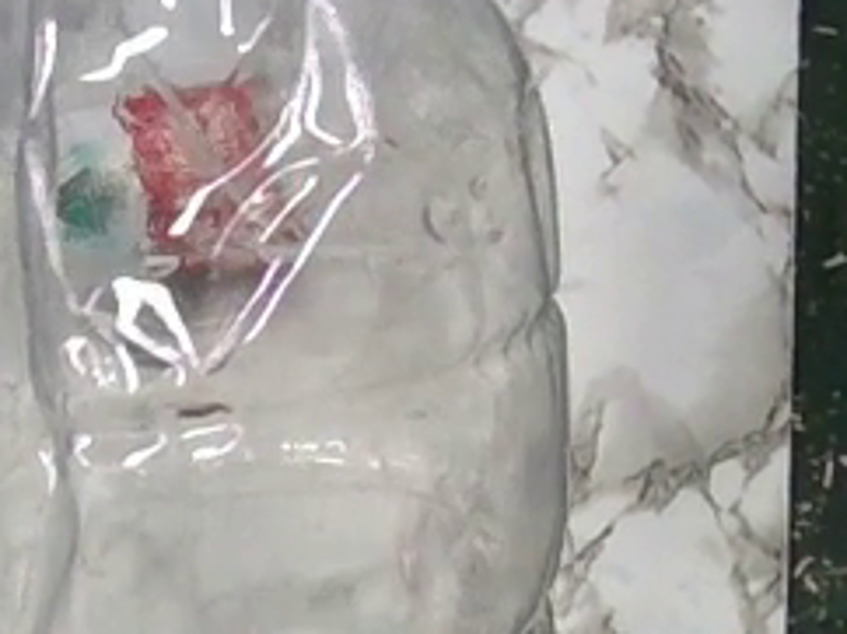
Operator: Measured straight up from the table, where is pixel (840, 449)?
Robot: 0 mm
